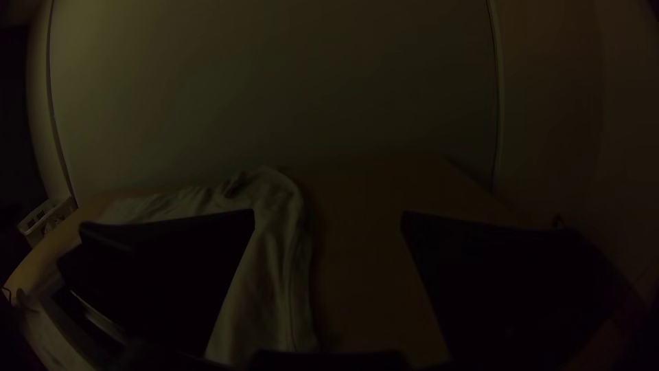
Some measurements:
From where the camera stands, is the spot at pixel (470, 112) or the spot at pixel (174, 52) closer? spot at pixel (174, 52)
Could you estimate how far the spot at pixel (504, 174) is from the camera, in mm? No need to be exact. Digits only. 625
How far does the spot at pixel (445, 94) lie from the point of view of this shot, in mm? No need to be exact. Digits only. 554
